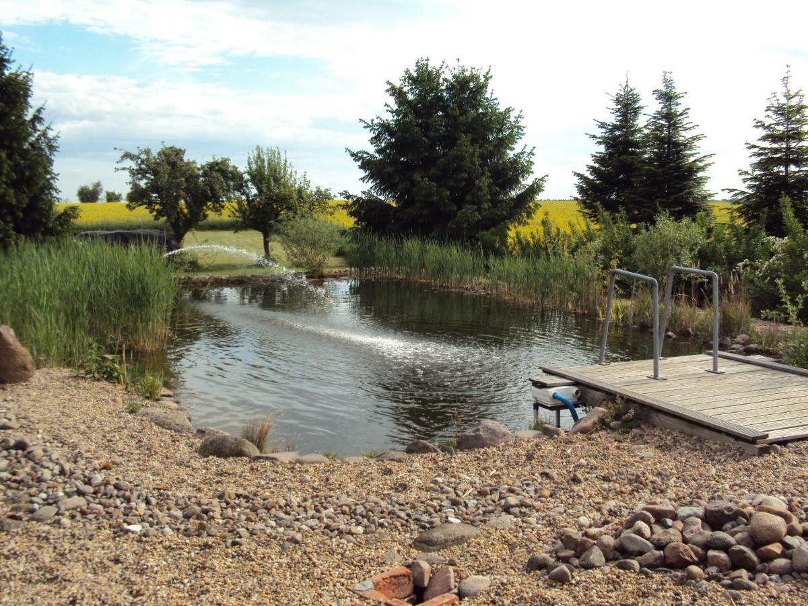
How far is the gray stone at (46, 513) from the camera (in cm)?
417.6
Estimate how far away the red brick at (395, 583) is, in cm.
339.5
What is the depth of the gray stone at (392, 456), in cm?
584.4
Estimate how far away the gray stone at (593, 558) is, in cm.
345.1
